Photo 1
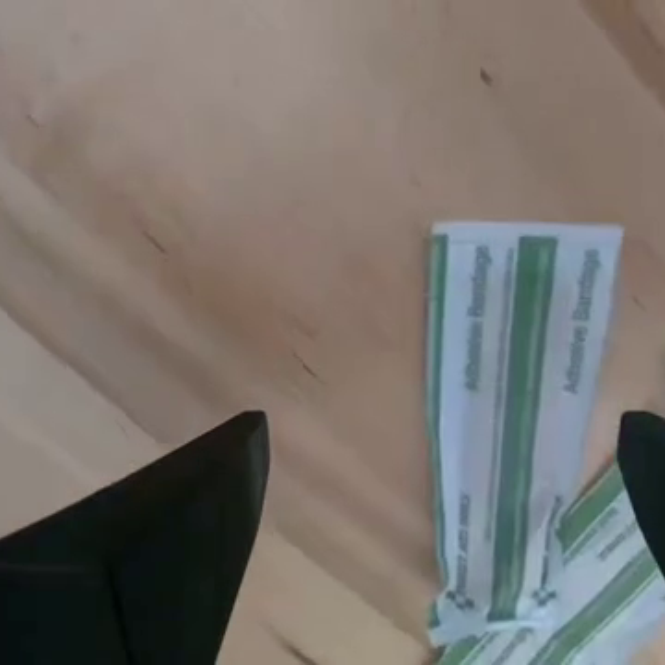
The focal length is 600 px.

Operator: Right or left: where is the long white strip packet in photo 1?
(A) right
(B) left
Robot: A
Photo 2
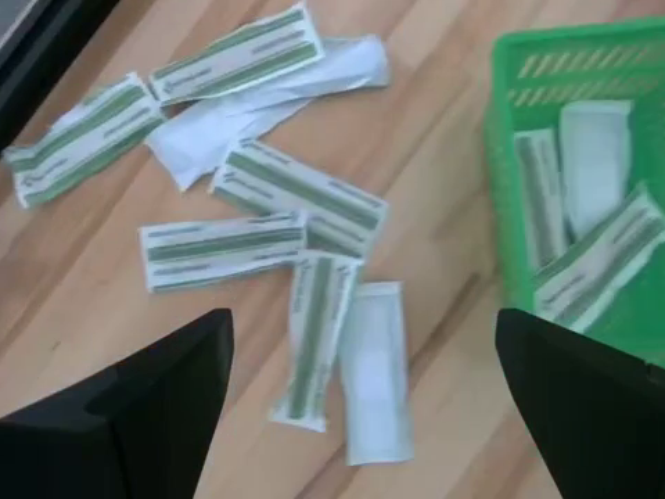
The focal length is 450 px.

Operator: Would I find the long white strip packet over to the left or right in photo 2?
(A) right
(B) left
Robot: B
